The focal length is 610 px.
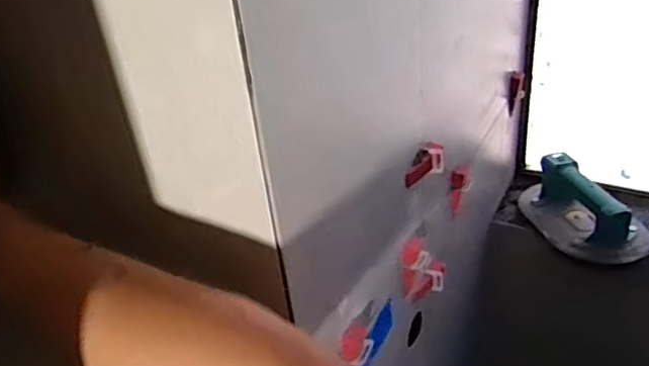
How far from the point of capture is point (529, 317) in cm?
111.6

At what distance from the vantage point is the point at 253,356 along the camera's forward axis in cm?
33.7

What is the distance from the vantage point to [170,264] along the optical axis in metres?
0.487

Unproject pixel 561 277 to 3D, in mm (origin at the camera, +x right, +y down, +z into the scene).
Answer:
(411, 164, 1023)

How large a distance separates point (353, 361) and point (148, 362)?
234 millimetres

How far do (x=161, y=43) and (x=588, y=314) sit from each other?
938mm

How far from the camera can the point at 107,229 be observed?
48.8 cm

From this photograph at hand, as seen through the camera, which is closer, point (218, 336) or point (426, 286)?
point (218, 336)

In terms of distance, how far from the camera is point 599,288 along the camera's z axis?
998mm

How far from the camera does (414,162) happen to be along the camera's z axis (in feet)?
2.007

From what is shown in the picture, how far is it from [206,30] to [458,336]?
98.1 cm

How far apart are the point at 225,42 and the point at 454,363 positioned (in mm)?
1021

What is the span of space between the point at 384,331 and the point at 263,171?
329 mm

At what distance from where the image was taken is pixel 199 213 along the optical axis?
1.414ft

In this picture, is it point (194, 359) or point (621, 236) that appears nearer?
point (194, 359)

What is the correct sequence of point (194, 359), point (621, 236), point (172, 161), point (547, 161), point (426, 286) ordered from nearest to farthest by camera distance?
point (194, 359) → point (172, 161) → point (426, 286) → point (621, 236) → point (547, 161)

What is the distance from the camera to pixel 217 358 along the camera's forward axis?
341 mm

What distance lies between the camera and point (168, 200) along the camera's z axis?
0.440 m

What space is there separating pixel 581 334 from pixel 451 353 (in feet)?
0.844

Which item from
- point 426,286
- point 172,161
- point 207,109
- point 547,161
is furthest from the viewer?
point 547,161

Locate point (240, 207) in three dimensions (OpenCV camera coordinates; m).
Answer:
(-0.055, 0.016, 0.408)

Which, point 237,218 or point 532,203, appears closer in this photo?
point 237,218

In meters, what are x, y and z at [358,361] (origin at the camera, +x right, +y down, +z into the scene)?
(0.031, 0.158, 0.542)
